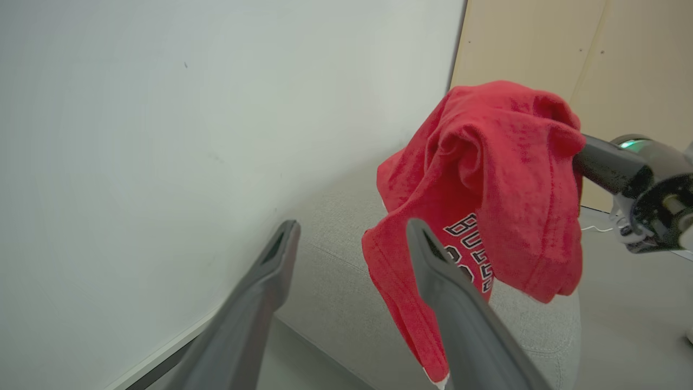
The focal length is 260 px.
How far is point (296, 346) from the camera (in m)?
0.663
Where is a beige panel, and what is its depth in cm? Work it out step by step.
Pixel: (542, 43)
Edges: (460, 37), (590, 51)
Span in pixels = √((590 - 460)² + (51 - 37)²) = 131 px
Physical span ≈ 54.7 cm
Depth = focal length × physical span / span in pixels = 260 × 54.7 / 131 = 108.6 cm
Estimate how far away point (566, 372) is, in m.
0.328
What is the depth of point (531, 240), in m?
0.148
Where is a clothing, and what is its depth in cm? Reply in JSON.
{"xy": [486, 179], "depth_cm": 15.0}
